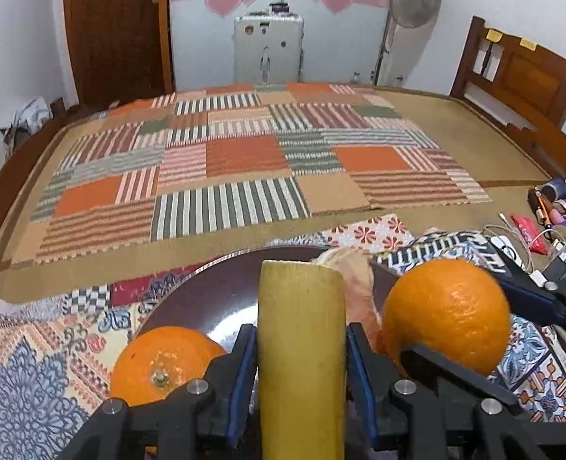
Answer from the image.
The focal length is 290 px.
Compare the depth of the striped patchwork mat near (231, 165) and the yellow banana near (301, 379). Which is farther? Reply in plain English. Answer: Looks like the striped patchwork mat.
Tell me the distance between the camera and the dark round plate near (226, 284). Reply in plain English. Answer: Maybe 17.3cm.
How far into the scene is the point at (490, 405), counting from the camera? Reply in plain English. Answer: Roughly 5.6cm from the viewpoint.
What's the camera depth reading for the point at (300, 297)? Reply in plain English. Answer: Its depth is about 10.3cm.
